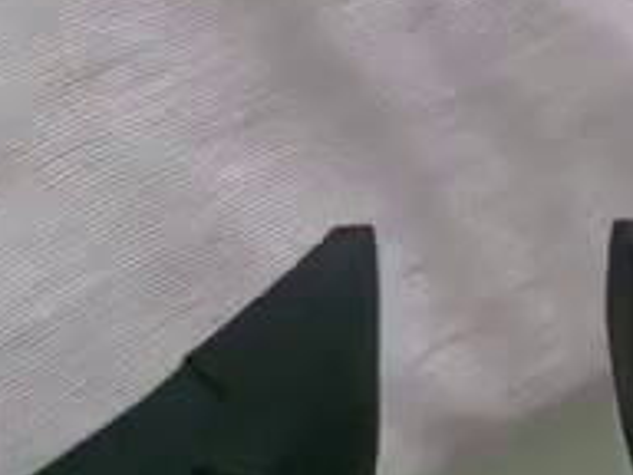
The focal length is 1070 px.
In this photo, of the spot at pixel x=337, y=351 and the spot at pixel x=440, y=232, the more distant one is the spot at pixel x=440, y=232.
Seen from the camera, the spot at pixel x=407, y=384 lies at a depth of 0.207 m.
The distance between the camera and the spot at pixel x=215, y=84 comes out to 0.194 m.
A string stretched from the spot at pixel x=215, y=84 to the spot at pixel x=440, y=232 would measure 0.051 m.
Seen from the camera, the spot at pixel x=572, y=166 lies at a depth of 0.210 m.
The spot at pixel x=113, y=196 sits 0.192 m from the camera.
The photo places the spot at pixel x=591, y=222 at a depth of 0.213 m.
